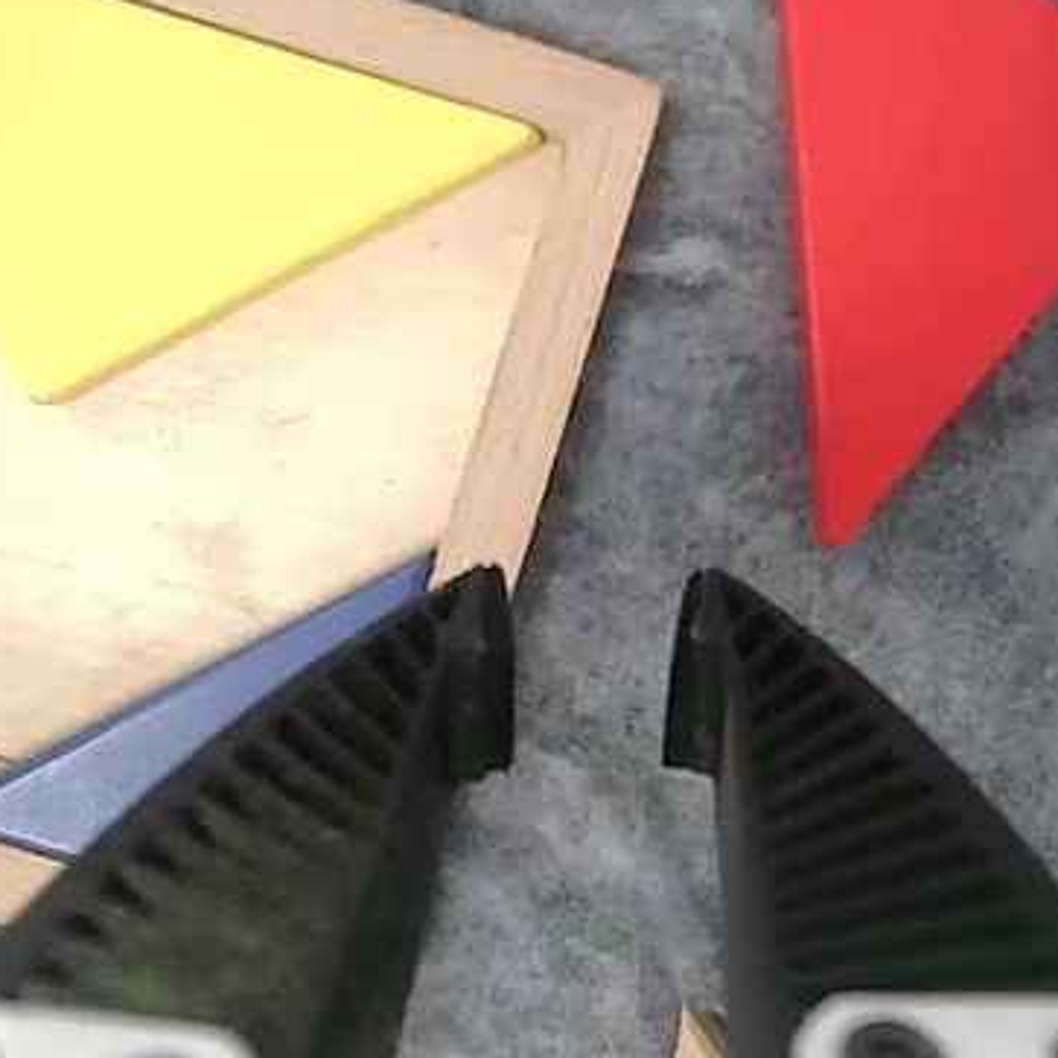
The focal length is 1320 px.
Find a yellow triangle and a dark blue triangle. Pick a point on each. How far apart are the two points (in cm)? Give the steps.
Yellow triangle: pixel (126, 170), depth ≈ 16.1 cm
Dark blue triangle: pixel (48, 805), depth ≈ 16.2 cm
Gap across the image ≈ 7.8 cm
Depth gap = 16.2 - 16.1 = 0.1 cm
Distance = √(gap across the image² + depth gap²) = √(7.8² + 0.1²) = 7.8 cm
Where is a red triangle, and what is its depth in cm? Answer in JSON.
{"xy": [974, 141], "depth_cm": 16.2}
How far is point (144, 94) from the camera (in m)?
0.161
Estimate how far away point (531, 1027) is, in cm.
17.2
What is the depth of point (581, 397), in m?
0.170
